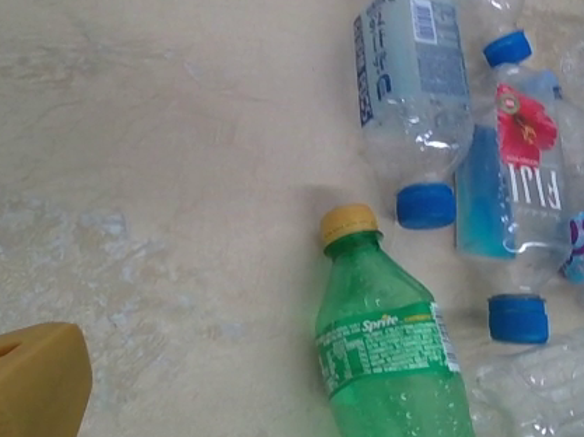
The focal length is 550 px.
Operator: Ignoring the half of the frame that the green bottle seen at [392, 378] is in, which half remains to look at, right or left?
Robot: Left.
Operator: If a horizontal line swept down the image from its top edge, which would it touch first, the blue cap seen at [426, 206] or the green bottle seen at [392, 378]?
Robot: The blue cap.
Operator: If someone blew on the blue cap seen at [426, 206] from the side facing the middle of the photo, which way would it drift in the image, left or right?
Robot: Right.
